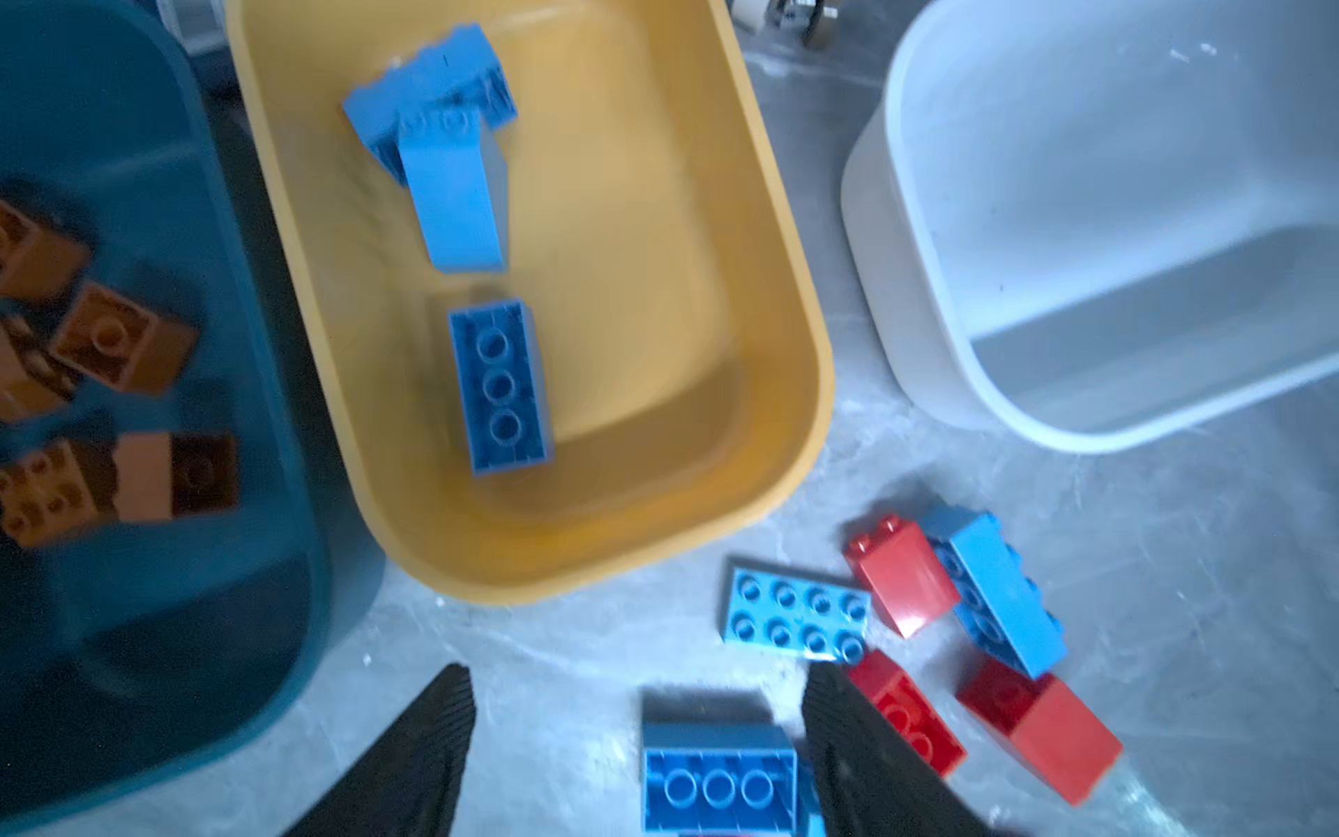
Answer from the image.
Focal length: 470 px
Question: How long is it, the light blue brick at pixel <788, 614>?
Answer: 63 mm

